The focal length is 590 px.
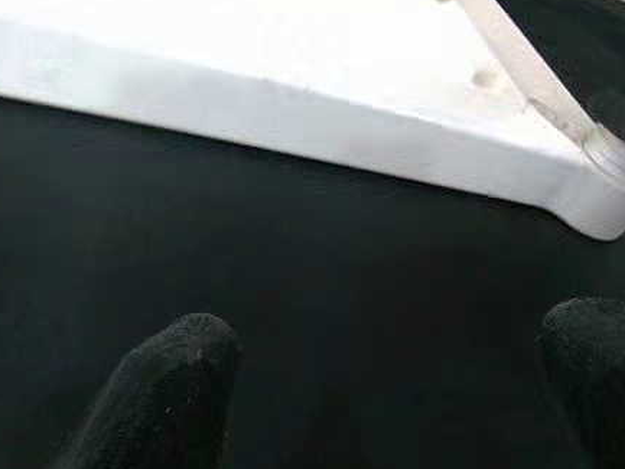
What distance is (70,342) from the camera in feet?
0.62

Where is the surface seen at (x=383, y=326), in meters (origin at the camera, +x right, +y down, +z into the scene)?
(0.029, 0.038, 0.239)

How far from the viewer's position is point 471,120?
12.14 inches

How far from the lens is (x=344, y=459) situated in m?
0.19

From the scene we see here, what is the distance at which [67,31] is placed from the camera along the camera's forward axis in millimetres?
249

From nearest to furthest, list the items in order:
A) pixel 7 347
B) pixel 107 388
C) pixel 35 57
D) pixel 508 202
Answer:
1. pixel 107 388
2. pixel 7 347
3. pixel 35 57
4. pixel 508 202

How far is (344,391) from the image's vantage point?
0.694 ft

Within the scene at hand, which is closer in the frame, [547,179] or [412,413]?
[412,413]

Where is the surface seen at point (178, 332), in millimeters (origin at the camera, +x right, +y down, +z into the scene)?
(-20, 15, 91)

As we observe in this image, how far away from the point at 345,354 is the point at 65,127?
6.01 inches

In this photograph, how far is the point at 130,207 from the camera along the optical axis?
0.788 ft

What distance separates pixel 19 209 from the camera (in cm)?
22.2

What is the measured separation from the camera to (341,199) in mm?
284

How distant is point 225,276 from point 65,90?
111 millimetres

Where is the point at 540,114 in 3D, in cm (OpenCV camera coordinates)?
(13.4, -7.0, 34.1)

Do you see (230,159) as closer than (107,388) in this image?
No

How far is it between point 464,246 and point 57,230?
0.18m

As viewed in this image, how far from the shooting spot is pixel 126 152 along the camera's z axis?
0.26 meters

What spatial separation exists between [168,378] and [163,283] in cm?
14.7

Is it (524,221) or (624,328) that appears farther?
(524,221)

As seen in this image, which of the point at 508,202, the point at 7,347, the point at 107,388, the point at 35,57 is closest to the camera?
the point at 107,388

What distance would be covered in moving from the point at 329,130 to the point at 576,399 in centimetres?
22.1

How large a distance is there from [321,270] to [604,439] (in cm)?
17.4
